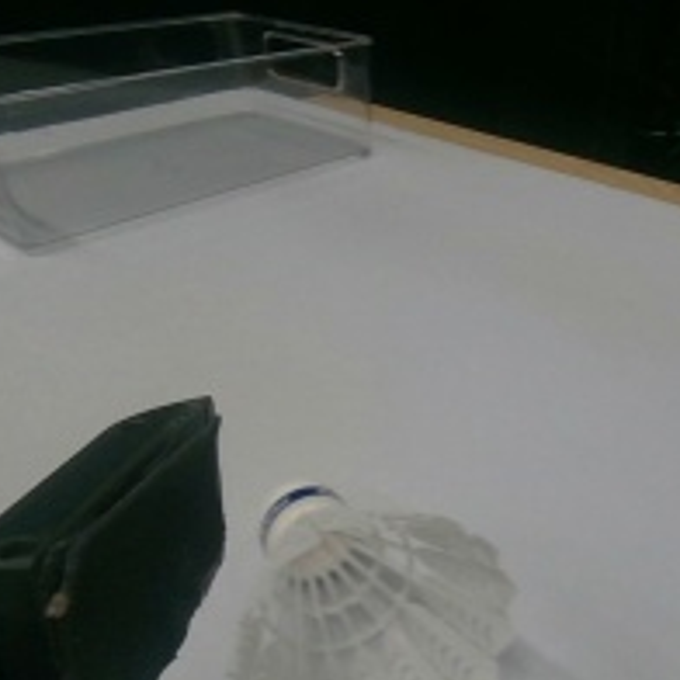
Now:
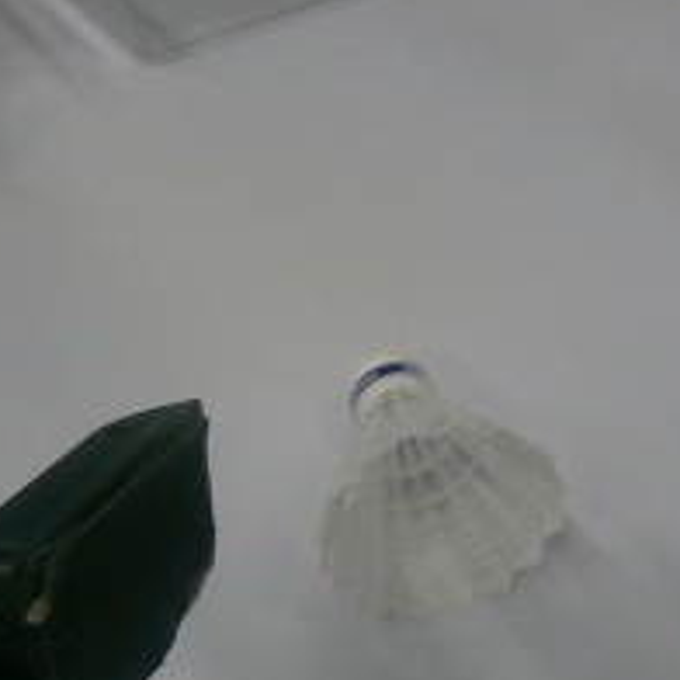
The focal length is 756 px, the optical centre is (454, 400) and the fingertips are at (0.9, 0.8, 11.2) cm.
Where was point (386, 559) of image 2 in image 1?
out of view
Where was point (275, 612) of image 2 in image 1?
out of view
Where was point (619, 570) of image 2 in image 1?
out of view
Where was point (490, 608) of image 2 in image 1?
out of view
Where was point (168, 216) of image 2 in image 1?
[50, 381]
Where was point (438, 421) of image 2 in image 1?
[365, 515]
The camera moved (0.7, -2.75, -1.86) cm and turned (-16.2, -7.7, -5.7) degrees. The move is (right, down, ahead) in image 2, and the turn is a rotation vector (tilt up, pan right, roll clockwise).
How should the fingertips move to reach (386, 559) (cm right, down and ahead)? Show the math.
Same point in image 1: out of view, so can't triangulate
Estimated depth ≈ 21.6 cm
Right of the camera = (x - centre x) * depth / focal length = (386 - 454) * 21.6 / 756 = -1.9 cm
Down from the camera = (y - centre y) * depth / focal length = (559 - 400) * 21.6 / 756 = 4.5 cm
Offset = (right, down, depth) - fingertips = (-1.9, 4.5, 21.6) - (0.9, 0.8, 11.2) = (-2.8, 3.7, 10.4) cm
Between the fingers? no
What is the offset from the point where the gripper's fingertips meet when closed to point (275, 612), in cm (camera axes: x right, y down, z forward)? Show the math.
Same point in image 1: out of view, so can't triangulate
Estimated depth ≈ 20.8 cm
Right of the camera = (x - centre x) * depth / focal length = (275 - 454) * 20.8 / 756 = -4.9 cm
Down from the camera = (y - centre y) * depth / focal length = (612 - 400) * 20.8 / 756 = 5.8 cm
Offset = (right, down, depth) - fingertips = (-4.9, 5.8, 20.8) - (0.9, 0.8, 11.2) = (-5.8, 5.0, 9.6) cm
Between the fingers? no
